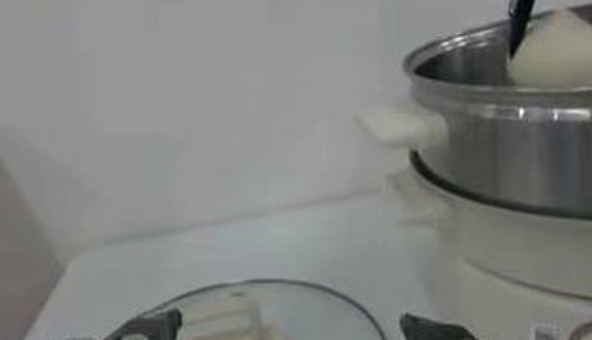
What's the depth to the spot at column 542, row 97? I'd estimate 30.5 centimetres.
By what amount is the spot at column 193, row 90 deeper than the spot at column 412, row 304? Looks like 18.0 centimetres.
Out of the spot at column 541, row 45 and the spot at column 319, row 129, which is closer in? The spot at column 541, row 45, I think.
